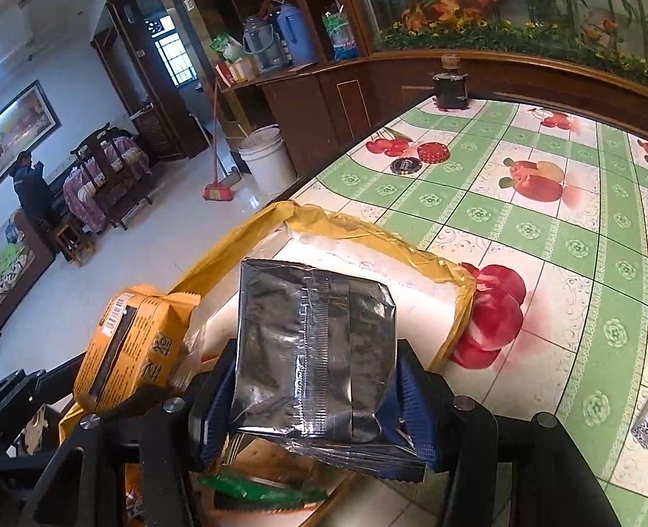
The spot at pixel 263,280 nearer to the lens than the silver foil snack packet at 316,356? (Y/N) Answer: N
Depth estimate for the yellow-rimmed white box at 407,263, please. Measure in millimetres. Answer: 201
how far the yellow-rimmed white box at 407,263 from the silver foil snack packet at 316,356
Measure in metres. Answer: 0.124
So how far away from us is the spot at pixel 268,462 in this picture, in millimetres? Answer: 111
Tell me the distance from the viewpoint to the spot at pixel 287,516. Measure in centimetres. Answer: 12.3
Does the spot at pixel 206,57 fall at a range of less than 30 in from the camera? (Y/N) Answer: N
